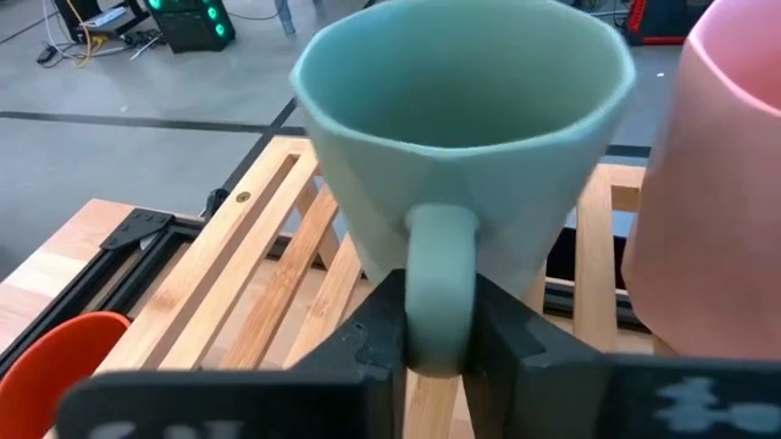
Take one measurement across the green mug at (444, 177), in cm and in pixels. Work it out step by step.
Physical span ≈ 7.1 cm
Opposite edges: (346, 218), (626, 103)
Span in the image = sqrt((626 - 346)^2 + (218 - 103)^2) = 303 px
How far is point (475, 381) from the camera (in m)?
0.081
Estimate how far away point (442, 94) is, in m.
0.139
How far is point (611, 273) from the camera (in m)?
0.161
